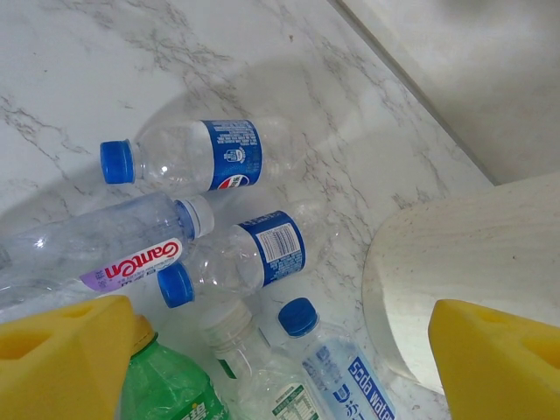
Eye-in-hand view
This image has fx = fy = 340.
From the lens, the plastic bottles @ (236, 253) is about 26 cm away.
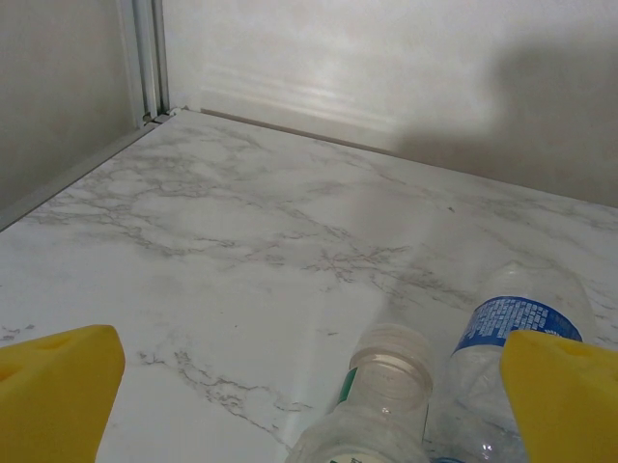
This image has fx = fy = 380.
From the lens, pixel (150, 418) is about 18 cm away.
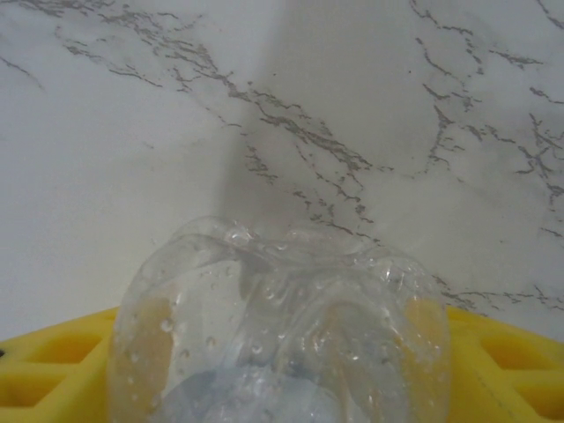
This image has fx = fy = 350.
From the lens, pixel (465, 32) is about 10 cm away.
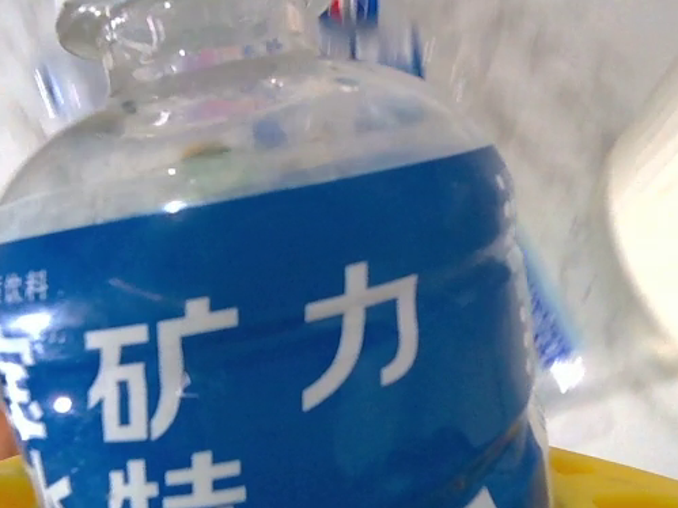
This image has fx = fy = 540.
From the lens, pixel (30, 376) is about 6 cm away.
